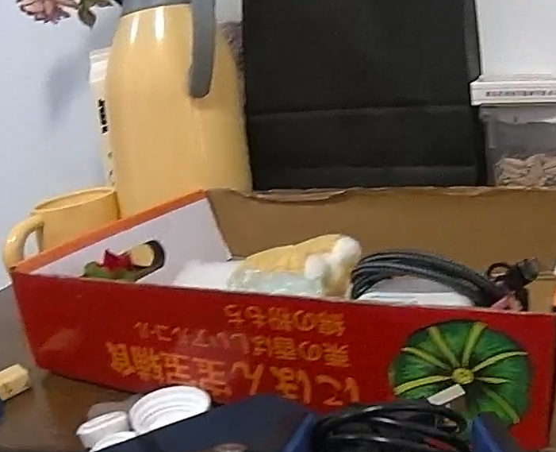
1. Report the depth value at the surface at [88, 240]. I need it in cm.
42.0
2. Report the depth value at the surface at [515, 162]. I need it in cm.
53.3
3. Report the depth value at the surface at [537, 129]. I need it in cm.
51.6
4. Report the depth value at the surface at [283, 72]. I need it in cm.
63.9
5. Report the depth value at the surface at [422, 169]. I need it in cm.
58.7
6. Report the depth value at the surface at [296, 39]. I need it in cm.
62.5
